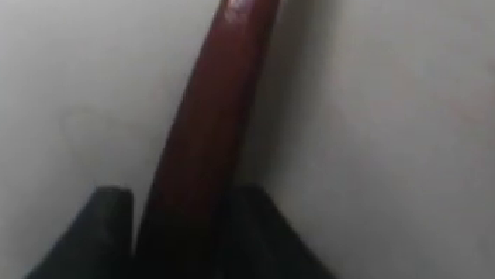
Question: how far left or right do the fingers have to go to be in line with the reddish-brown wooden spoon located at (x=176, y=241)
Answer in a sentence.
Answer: Relative to the jaws, the side-to-side position of the reddish-brown wooden spoon located at (x=176, y=241) is 0.001 m to the left.

